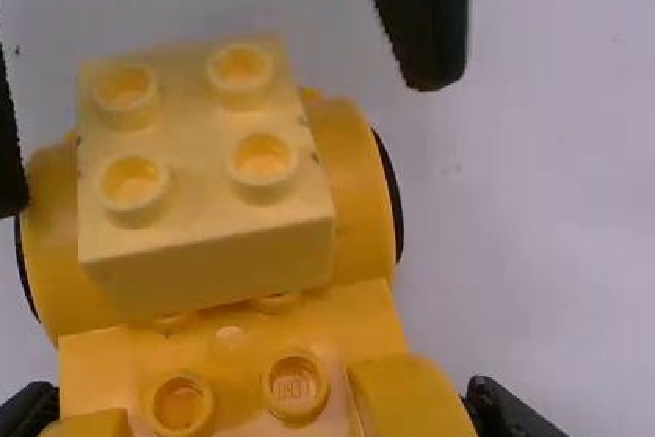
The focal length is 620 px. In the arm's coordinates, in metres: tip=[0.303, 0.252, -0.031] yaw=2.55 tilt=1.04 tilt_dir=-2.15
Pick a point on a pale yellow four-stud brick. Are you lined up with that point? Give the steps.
Pale yellow four-stud brick: at (207, 260)
Spot straight below the gripper: (260, 415)
Offset right in the picture ≈ -0.006 m
Offset up in the picture ≈ 0.013 m
Picture right, in the arm's axes = (cos(yaw), sin(yaw)) = (cos(2.55), sin(2.55)) = (-0.830, 0.558)
Picture up, in the arm's axes = (-sin(yaw), cos(yaw)) = (-0.558, -0.830)
Move = offset right · picture right + offset up · picture up = -0.006 · (-0.830, 0.558) + 0.013 · (-0.558, -0.830) = (-0.002, -0.014) m
Target = tip + move = (0.303, 0.252) + (-0.002, -0.014) = (0.301, 0.238) m
Length of the move = √((-0.002)² + (-0.014)²) = 0.014 m
Lined up (within 0.02 m)? 0.014 < 0.02, so yes
